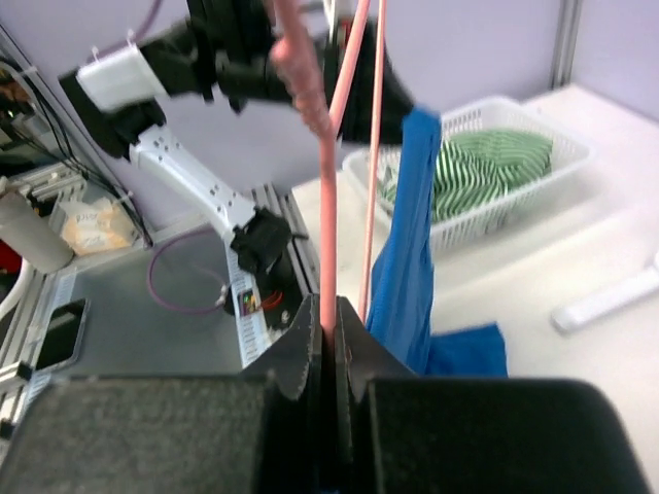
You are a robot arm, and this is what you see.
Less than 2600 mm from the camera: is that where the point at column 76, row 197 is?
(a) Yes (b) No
(a) Yes
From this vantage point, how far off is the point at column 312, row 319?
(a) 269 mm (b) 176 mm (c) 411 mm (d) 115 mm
(d) 115 mm
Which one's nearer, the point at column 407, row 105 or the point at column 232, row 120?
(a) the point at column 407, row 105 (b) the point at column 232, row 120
(a) the point at column 407, row 105
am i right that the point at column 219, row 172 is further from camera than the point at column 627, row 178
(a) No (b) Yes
(b) Yes
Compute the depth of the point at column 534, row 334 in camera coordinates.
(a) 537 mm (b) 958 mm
(a) 537 mm
